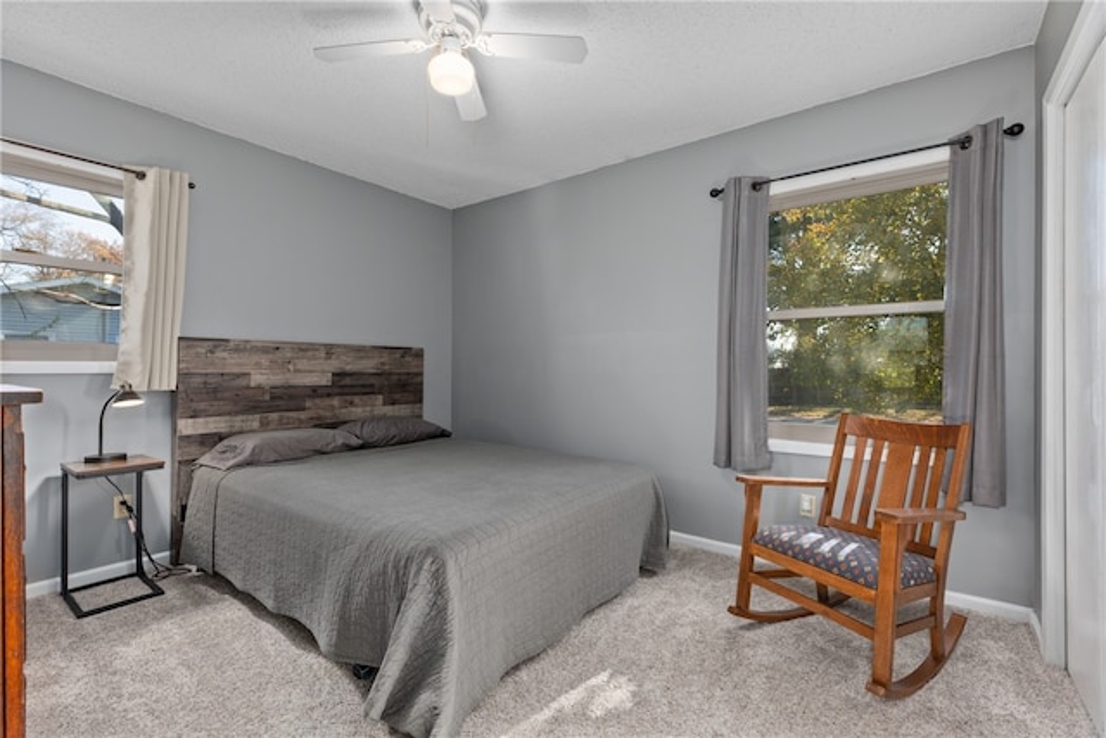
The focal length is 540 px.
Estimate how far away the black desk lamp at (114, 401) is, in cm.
254.5
